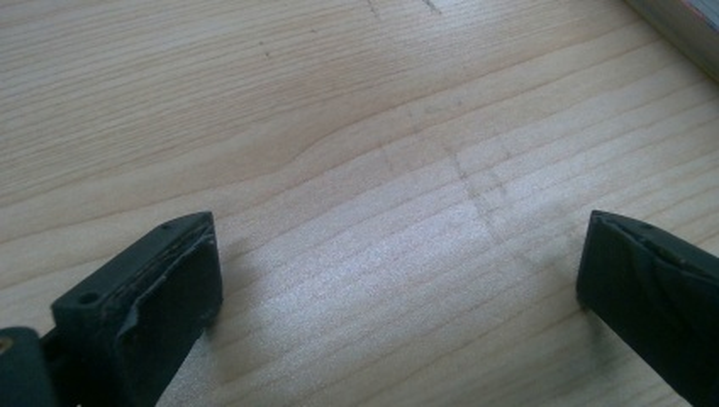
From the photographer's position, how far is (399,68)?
0.126 m

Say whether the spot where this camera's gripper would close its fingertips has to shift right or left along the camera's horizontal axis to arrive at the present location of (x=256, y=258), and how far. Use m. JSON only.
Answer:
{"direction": "left", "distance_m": 0.038}

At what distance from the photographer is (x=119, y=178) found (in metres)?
0.112

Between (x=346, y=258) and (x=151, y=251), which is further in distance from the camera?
(x=346, y=258)

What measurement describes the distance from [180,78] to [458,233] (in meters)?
0.106

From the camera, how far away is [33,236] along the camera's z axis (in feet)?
0.346

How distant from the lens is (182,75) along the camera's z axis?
0.127 meters

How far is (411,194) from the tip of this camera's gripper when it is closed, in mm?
13

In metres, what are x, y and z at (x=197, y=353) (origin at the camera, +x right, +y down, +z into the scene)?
(-0.041, 0.038, 0.093)

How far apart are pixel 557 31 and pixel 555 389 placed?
11.8cm

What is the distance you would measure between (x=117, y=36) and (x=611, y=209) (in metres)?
0.176

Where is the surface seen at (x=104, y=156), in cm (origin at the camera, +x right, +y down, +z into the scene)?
(-8.0, -1.5, 11.5)

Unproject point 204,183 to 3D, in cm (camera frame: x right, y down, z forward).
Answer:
(-4.7, -0.6, 11.1)

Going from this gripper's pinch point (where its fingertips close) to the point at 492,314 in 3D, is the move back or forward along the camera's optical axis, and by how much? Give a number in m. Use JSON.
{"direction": "back", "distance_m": 0.018}

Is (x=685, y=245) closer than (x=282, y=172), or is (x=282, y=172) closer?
(x=685, y=245)

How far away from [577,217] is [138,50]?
0.512 ft

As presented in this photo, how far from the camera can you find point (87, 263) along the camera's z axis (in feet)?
0.336

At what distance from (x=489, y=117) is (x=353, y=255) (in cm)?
6.2

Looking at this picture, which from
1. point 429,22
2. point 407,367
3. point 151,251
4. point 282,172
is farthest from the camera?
point 429,22

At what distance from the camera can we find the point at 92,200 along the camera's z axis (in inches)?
4.31

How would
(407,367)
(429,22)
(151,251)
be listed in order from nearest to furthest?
(151,251) < (407,367) < (429,22)

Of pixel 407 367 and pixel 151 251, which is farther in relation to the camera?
pixel 407 367

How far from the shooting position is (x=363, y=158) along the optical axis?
113mm

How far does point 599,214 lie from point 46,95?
0.170 metres

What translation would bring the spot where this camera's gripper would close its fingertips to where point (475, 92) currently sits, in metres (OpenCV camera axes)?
(0.029, -0.045, 0.009)

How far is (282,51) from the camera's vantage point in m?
0.130

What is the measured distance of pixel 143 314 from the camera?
0.197 feet
